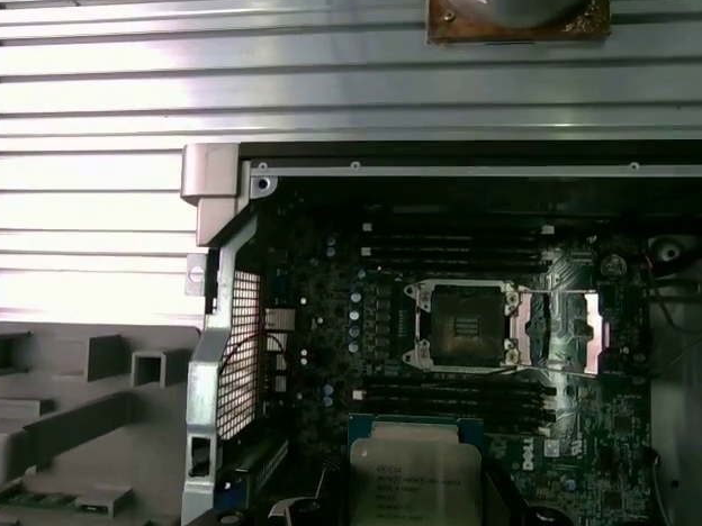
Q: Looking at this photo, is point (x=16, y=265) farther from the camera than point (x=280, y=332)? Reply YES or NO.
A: YES
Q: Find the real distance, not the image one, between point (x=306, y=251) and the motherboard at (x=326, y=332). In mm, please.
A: 71 millimetres
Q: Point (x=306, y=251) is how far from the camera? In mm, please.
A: 380 millimetres
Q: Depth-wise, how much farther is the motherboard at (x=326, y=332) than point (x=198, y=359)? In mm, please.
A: 141 millimetres
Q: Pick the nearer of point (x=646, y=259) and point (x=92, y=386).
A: point (x=646, y=259)
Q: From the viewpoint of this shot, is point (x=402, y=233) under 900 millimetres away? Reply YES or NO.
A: YES
